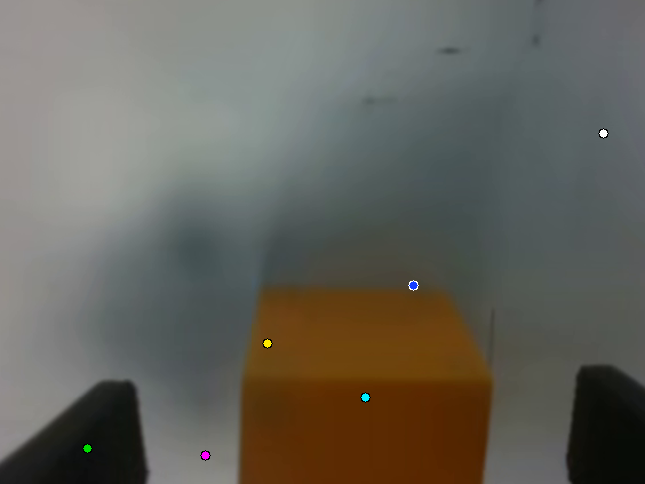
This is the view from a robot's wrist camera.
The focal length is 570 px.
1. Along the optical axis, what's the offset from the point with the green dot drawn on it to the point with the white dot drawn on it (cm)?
2.6
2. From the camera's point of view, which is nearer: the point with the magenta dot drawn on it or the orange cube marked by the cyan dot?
orange cube marked by the cyan dot
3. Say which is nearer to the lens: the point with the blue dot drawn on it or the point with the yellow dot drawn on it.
point with the yellow dot drawn on it
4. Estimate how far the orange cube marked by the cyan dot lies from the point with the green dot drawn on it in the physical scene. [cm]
4.7
